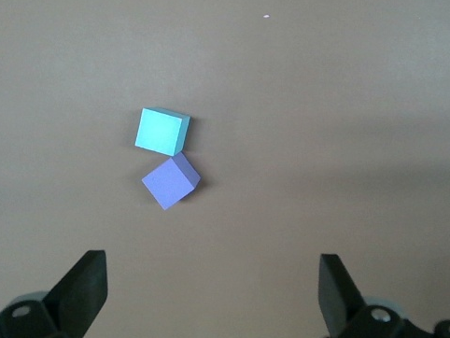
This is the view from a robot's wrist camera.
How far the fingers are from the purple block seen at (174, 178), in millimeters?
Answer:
392
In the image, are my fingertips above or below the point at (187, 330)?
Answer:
above
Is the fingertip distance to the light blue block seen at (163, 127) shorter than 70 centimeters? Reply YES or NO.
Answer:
YES
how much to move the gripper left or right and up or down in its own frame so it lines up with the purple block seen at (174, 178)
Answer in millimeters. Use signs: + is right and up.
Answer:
(-84, -36)
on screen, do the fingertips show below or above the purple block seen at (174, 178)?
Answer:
below
